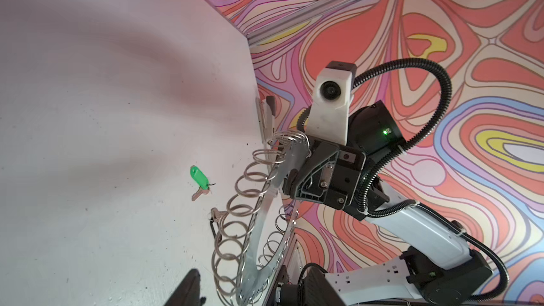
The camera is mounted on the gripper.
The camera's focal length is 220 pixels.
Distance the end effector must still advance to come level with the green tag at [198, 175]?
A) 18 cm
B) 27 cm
B) 27 cm
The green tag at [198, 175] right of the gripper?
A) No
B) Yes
A) No
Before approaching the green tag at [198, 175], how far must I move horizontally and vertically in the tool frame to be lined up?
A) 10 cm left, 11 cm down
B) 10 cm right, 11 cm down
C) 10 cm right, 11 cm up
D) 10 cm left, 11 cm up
A) 10 cm left, 11 cm down
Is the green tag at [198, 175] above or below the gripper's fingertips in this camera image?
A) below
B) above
B) above
